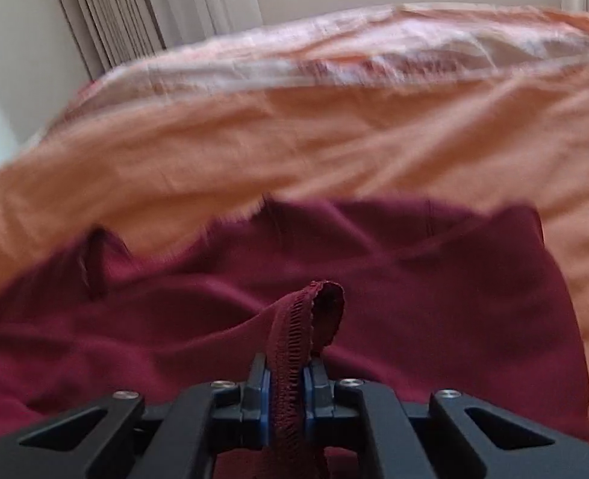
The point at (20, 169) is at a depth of 45.1 cm.
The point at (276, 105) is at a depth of 43.7 cm.
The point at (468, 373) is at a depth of 21.2 cm.
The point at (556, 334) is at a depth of 20.1 cm.
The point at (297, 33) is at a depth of 113.5 cm.
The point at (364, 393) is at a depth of 9.1 cm.
